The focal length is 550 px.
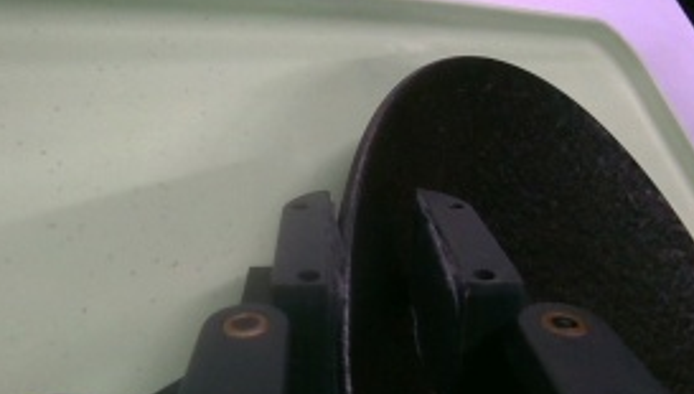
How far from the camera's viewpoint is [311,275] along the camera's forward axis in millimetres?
80

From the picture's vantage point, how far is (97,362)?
0.096 meters

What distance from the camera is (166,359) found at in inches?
4.10

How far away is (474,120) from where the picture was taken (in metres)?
0.175

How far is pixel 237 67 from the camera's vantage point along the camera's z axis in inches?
5.71

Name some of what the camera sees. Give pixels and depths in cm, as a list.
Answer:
- plate [570,230]: 18.6 cm
- tray [34,153]: 10.4 cm

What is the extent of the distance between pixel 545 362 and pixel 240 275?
0.240ft

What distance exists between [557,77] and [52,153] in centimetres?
23.1

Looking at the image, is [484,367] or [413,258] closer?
[484,367]

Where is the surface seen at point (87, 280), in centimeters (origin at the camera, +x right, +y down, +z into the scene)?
(-4.9, 1.6, 10.1)

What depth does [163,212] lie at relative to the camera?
116mm

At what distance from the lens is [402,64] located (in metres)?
0.191

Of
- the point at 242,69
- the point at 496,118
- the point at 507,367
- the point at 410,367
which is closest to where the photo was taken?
the point at 507,367

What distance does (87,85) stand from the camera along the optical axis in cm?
11.7

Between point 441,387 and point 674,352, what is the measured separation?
0.134 meters

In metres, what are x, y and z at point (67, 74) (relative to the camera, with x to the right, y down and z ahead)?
(-0.059, -0.026, 0.114)

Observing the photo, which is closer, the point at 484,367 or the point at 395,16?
the point at 484,367

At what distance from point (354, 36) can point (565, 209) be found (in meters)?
0.091
